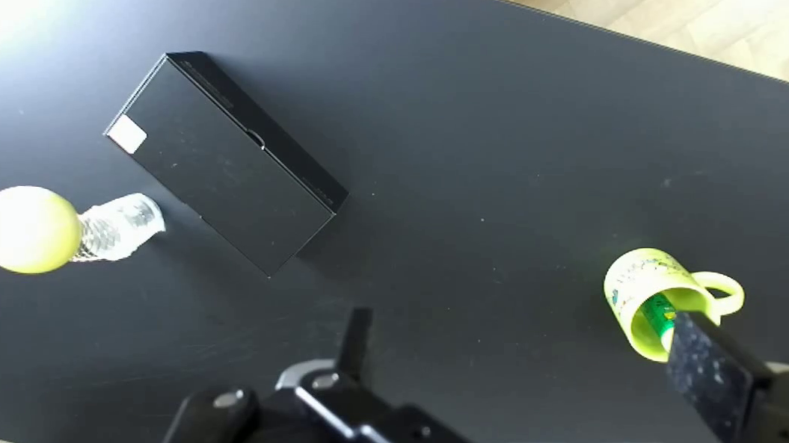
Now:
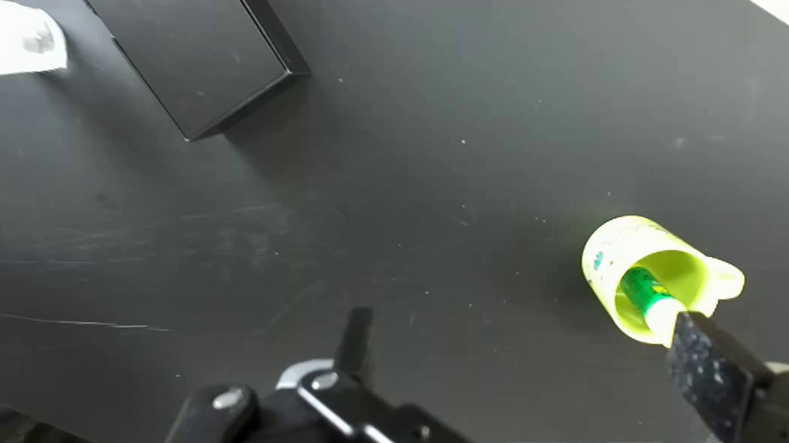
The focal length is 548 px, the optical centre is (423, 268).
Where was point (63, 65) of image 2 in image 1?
[162, 228]
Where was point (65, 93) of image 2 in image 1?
[169, 249]
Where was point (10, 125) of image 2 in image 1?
[134, 279]
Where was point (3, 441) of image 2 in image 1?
out of view
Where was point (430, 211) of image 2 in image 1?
[467, 277]
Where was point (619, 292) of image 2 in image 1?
[641, 315]
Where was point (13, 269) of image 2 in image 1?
[157, 381]
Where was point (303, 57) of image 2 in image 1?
[341, 185]
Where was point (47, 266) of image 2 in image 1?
[181, 374]
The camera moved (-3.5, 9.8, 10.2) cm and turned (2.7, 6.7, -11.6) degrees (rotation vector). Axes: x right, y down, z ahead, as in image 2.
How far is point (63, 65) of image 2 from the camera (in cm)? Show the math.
Same point in image 1: (162, 228)
Lens distortion: small
Without the rotation = (162, 228) rotated by (-2.7, -6.7, 11.6) degrees = (92, 191)
Disparity in y = 191 − 65 = 126 px
Pixels from centre = 191 − 268 = -77 px
Depth = (focal length × move down − pixels from centre × move ahead) ÷ disparity = (548 × 9.8 − (-77) × 10.2) ÷ 126 = (5370.4 − (-785.4)) ÷ 126 = 6155.8 ÷ 126 = 48.9 cm
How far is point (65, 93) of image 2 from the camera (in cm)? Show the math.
Same point in image 1: (169, 249)
Lens distortion: small
Without the rotation = (169, 249) rotated by (-2.7, -6.7, 11.6) degrees = (95, 214)
Disparity in y = 214 − 93 = 121 px
Pixels from centre = 214 − 268 = -54 px
Depth = (focal length × move down − pixels from centre × move ahead) ÷ disparity = (548 × 9.8 − (-54) × 10.2) ÷ 121 = (5370.4 − (-550.8)) ÷ 121 = 5921.2 ÷ 121 = 48.9 cm
